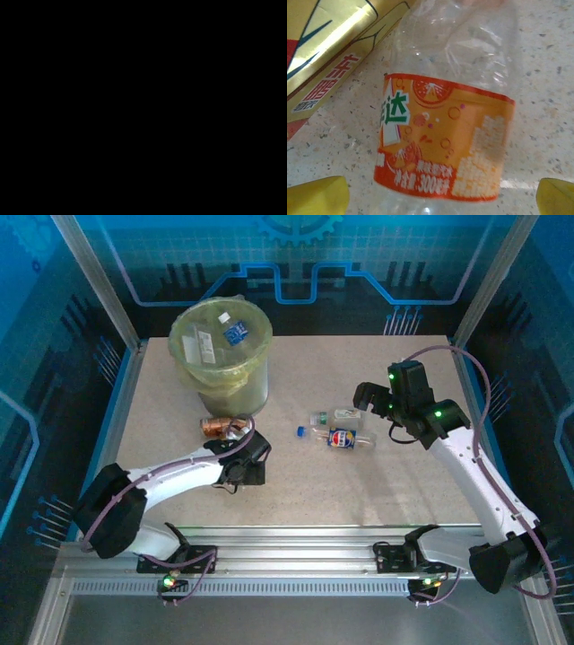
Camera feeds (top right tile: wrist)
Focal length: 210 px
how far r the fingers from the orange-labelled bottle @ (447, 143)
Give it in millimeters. 31 millimeters
